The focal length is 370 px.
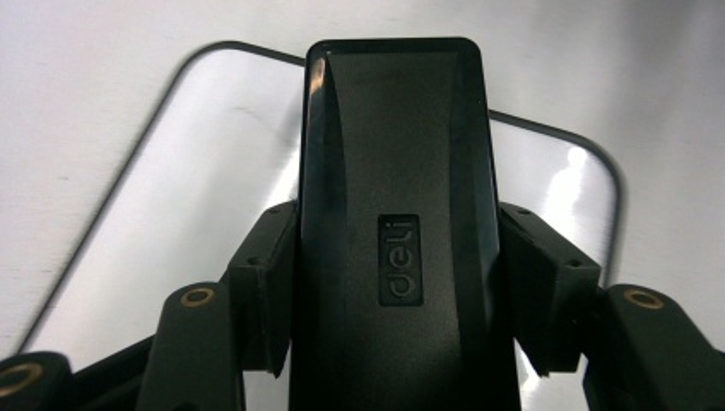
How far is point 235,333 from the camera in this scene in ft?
0.193

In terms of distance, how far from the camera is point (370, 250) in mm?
80

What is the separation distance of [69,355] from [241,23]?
0.441 ft

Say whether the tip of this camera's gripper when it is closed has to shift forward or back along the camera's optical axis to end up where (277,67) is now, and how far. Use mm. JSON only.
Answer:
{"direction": "forward", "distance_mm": 27}

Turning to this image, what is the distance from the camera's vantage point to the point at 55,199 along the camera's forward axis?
13.5 cm

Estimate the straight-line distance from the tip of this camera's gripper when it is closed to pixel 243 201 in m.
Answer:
0.052

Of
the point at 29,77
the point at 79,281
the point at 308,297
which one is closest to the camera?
the point at 308,297

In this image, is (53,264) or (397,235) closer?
(397,235)

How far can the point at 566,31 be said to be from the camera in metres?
0.142

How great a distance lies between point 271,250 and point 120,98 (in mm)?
119

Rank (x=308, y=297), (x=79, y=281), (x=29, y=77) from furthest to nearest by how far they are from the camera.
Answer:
(x=29, y=77) → (x=79, y=281) → (x=308, y=297)

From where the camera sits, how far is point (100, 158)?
0.139 meters

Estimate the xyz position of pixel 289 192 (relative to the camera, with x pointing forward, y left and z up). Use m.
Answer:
(0.126, 0.025, 0.004)

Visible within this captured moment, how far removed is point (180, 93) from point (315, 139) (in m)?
0.082

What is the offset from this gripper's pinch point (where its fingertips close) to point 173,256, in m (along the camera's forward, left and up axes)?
(0.009, 0.072, -0.009)

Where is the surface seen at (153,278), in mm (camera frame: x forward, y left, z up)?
(121, 69, -24)

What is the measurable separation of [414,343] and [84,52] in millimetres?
174

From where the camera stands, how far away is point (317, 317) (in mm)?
77

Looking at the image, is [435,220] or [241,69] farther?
[241,69]

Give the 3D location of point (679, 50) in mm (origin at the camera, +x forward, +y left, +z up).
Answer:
(137, -118, 58)

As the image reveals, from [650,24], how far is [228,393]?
18.3 cm

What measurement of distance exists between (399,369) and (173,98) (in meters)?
0.126

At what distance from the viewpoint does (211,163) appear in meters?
0.131

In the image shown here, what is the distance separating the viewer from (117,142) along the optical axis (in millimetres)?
140

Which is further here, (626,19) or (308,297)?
(626,19)

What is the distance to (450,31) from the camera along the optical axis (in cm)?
14.5

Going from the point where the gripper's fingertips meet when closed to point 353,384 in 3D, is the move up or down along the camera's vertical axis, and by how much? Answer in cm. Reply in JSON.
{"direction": "down", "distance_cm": 2.8}
